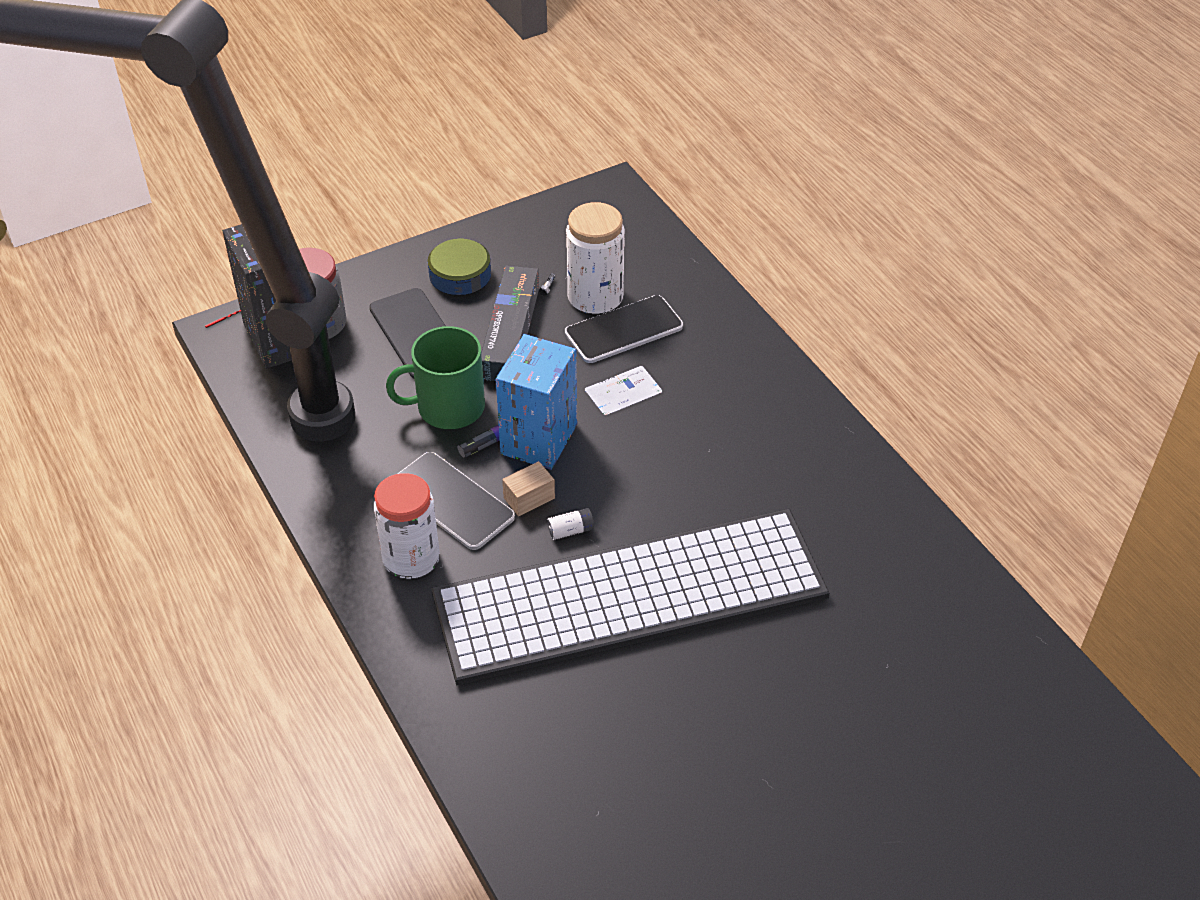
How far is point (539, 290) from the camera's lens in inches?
83.98

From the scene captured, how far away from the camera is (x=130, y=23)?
1598 mm

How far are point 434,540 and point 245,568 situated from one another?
127.9 cm

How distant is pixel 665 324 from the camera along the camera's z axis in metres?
2.09

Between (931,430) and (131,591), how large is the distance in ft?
5.25

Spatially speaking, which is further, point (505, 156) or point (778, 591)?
point (505, 156)

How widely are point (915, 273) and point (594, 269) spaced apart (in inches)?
65.13

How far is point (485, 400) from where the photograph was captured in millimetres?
2006

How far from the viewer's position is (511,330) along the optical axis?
2041 millimetres

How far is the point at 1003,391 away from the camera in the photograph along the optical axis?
3.29 meters

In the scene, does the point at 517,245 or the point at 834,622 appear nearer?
the point at 834,622

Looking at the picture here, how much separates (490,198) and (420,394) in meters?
1.83

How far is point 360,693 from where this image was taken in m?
2.79

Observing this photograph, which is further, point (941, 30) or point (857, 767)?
point (941, 30)

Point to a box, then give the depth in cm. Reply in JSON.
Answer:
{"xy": [509, 317], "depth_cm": 205.7}

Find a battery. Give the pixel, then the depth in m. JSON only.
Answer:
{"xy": [570, 523], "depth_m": 1.841}

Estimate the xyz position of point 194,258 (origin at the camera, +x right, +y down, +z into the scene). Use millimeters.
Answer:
(-916, -433, 3560)

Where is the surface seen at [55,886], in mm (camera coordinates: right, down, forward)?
(-877, 703, 2540)

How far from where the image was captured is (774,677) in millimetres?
1727
